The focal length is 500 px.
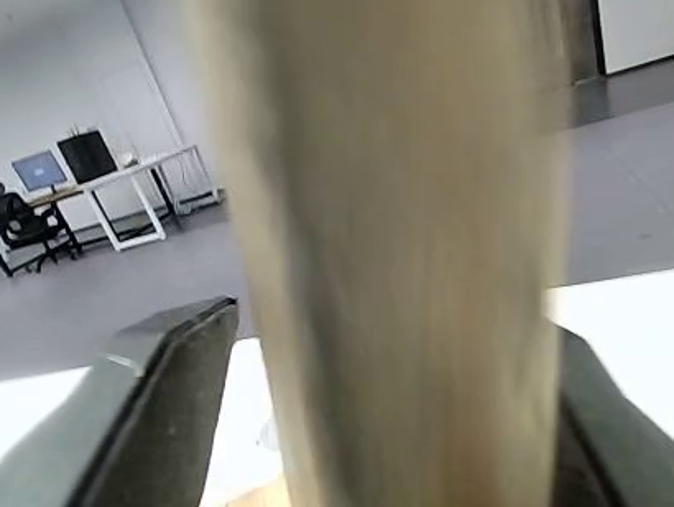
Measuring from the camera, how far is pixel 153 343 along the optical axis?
0.071 metres

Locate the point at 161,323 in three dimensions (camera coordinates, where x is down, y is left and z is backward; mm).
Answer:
(11, 27, -77)

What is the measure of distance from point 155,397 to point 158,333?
11 millimetres

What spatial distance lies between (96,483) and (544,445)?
0.051 meters

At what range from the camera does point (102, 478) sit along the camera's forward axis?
0.056 m

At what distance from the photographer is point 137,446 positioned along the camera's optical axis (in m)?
0.061

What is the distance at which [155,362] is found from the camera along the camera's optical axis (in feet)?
0.223

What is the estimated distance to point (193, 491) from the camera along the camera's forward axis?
0.076m

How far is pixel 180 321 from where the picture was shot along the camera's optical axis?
78 mm

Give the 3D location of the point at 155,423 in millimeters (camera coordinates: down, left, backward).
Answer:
(22, 24, -65)

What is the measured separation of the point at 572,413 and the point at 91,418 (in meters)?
0.058

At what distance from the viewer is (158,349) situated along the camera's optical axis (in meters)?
0.070

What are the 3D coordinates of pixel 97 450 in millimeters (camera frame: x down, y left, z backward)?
(23, 27, -57)

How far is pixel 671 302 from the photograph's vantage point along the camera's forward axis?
0.349m

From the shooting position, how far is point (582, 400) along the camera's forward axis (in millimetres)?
60
